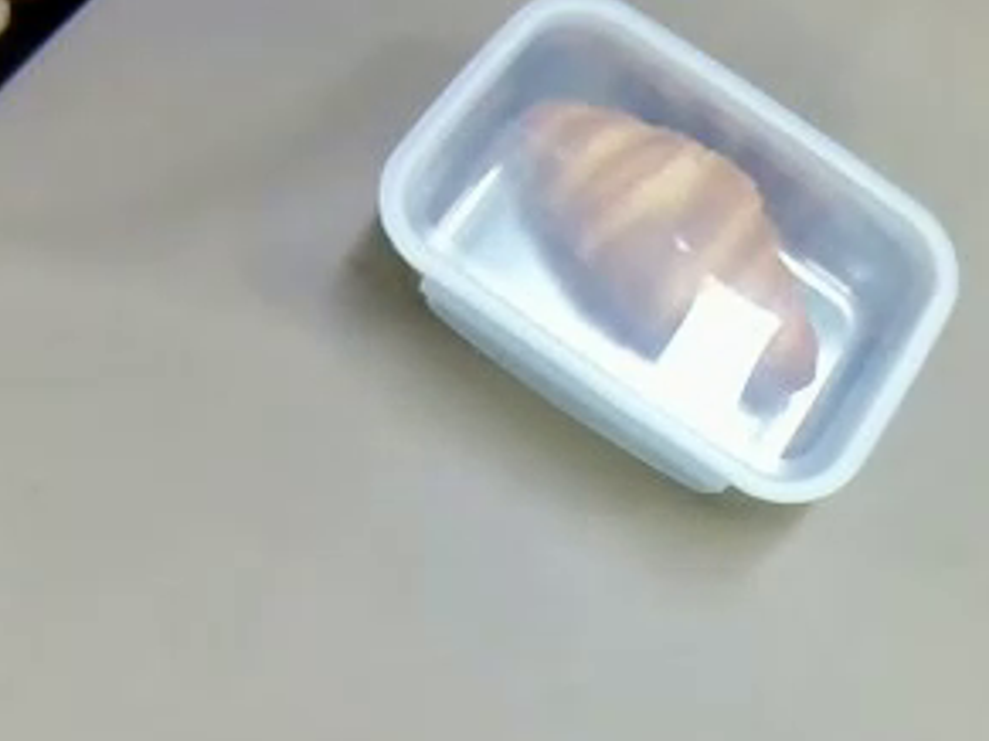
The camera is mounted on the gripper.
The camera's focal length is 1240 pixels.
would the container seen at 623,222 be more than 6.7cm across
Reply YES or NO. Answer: YES
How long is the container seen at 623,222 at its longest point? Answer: 19.7cm, roughly.
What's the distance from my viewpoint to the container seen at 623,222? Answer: Roughly 43.9cm.
